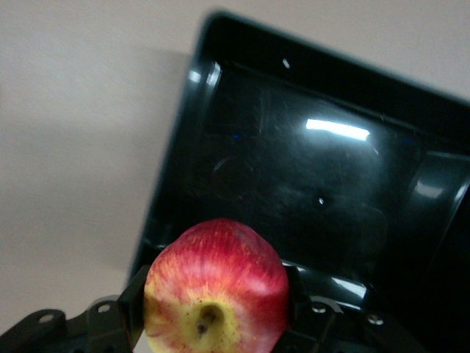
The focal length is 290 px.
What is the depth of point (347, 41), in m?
0.292
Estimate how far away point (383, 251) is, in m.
0.328
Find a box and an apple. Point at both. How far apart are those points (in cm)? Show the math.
Box: at (308, 169), depth ≈ 30.9 cm
Apple: at (217, 287), depth ≈ 11.7 cm
Offset in the image plane ≈ 10.2 cm
Depth offset = 30.9 - 11.7 = 19.2 cm
Distance = sqrt(offset in the image plane^2 + depth offset^2) = sqrt(10.2^2 + 19.2^2) = 21.7 cm
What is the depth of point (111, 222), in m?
0.323
